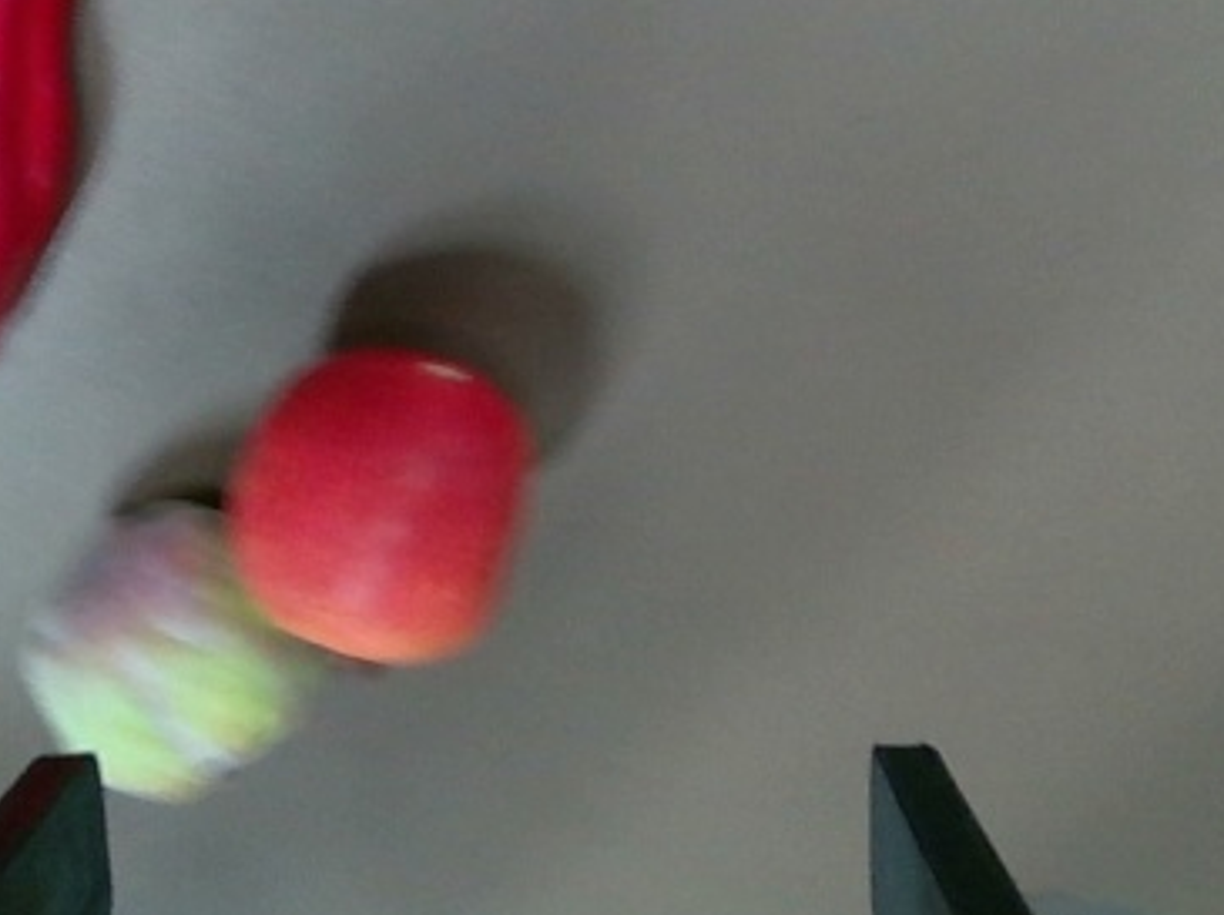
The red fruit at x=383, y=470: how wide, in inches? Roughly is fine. Something like 3in.
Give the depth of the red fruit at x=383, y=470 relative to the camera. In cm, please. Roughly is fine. 30cm or so.
